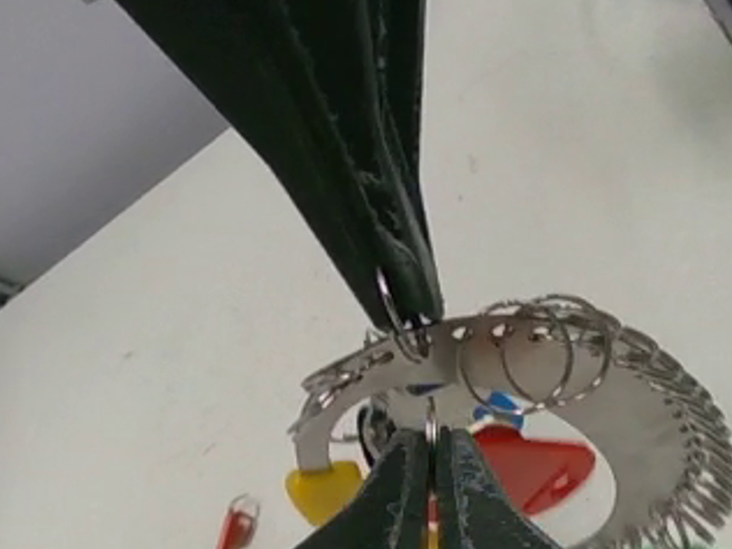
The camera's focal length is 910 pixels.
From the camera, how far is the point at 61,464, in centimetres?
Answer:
73.7 centimetres
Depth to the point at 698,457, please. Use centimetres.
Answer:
19.8 centimetres
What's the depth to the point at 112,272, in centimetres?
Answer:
81.8 centimetres
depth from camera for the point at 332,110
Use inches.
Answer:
5.8 inches
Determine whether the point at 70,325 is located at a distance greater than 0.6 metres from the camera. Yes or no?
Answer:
yes
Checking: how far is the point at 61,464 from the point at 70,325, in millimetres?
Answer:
139 millimetres
